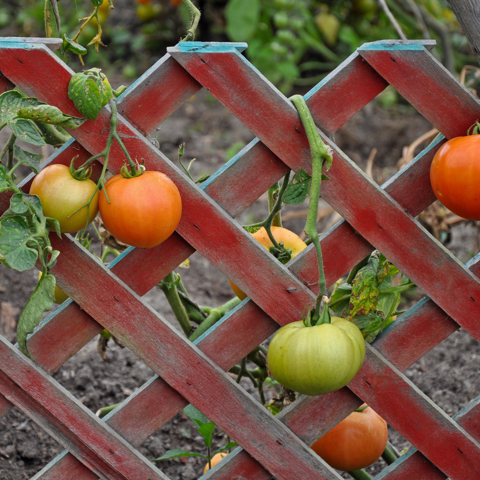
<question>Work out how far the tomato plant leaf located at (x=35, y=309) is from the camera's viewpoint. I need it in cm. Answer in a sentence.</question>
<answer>Looking through the camera, the tomato plant leaf located at (x=35, y=309) is about 61.9 centimeters away.</answer>
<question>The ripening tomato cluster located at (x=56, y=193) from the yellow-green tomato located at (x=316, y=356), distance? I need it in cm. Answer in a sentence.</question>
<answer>Between the ripening tomato cluster located at (x=56, y=193) and the yellow-green tomato located at (x=316, y=356), the distance is 22.7 centimeters.</answer>
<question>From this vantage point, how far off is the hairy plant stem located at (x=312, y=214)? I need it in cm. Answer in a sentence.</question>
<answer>The hairy plant stem located at (x=312, y=214) sits 64.0 centimeters from the camera.</answer>
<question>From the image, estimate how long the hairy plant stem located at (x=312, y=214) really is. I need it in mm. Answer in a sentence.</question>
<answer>Measured along its longest side, the hairy plant stem located at (x=312, y=214) is about 177 millimeters.</answer>
